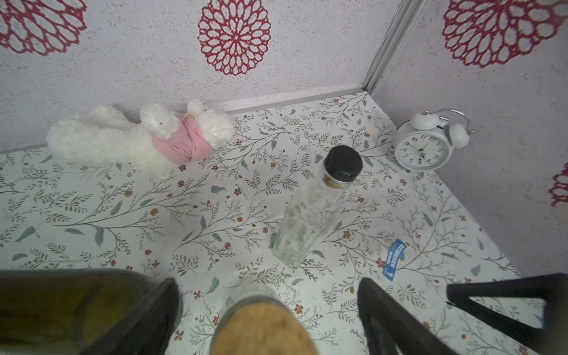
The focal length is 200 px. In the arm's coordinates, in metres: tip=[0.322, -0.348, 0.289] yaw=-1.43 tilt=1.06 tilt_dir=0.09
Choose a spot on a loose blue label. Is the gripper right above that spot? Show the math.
Loose blue label: pixel (394, 259)
Where the gripper would land: (256, 307)
Offset right in the image ≈ 0.263 m
Offset up in the image ≈ 0.071 m
Image right, in the arm's axes = (cos(yaw), sin(yaw)) = (cos(-1.43), sin(-1.43)) = (0.140, -0.990)
Image up, in the arm's axes = (-sin(yaw), cos(yaw)) = (0.990, 0.140)
Move = offset right × image right + offset up × image up = 0.263 × (0.140, -0.990) + 0.071 × (0.990, 0.140) = (0.107, -0.250) m
Goal = tip + move = (0.322, -0.348) + (0.107, -0.250) = (0.429, -0.598) m
Length of the move = √(0.107² + (-0.250)²) = 0.272 m
Lined up (within 0.02 m)? 0.272 ≥ 0.02, so no
